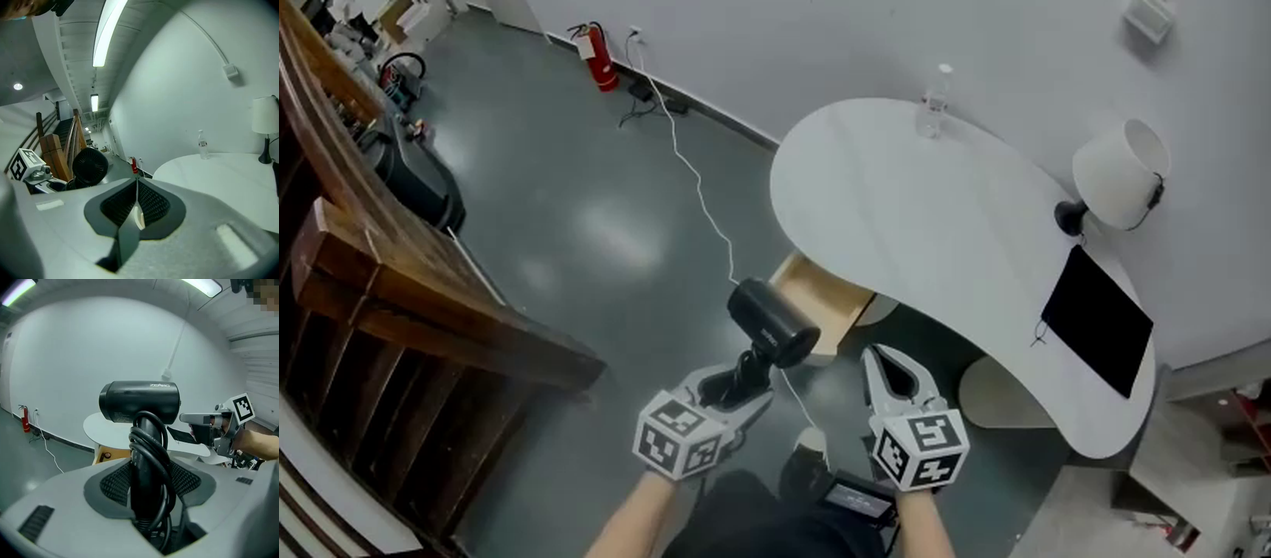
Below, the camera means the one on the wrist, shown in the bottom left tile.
| depth of the barrel @ [138, 402] | 120 mm |
| camera proximity the handle @ [148, 464] vs the spot at pixel [86, 354] | The handle @ [148, 464] |
| estimated depth of the spot at pixel [100, 421] | 627 mm |
| the spot at pixel [206, 450] observed depth | 622 mm |
| depth to the spot at pixel [117, 469] | 81 mm |
| the spot at pixel [120, 399] z distance from camera | 124 mm |
| depth to the spot at pixel [151, 384] | 122 mm |
| distance from the handle @ [148, 464] to the barrel @ [138, 402] | 85 mm |
